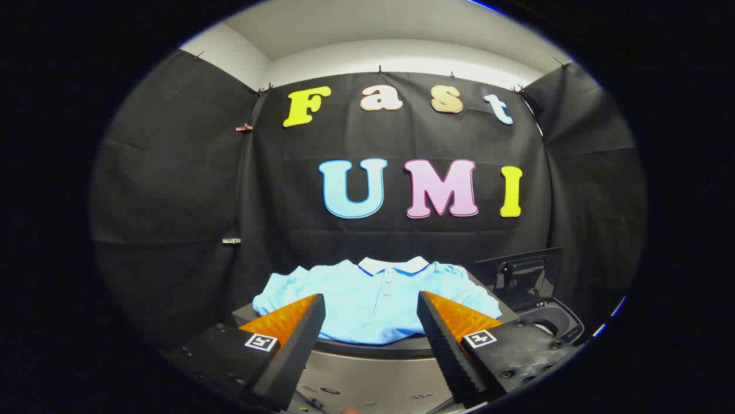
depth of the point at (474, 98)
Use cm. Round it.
83 centimeters
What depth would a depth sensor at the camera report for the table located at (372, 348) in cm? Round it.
13 centimeters
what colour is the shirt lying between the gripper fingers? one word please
blue
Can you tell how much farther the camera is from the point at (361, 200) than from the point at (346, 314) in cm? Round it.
71 centimeters
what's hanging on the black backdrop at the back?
big colourful letters are stuck on the black backdrop.
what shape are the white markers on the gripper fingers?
the markers are square.
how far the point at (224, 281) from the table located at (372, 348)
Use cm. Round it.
100 centimeters
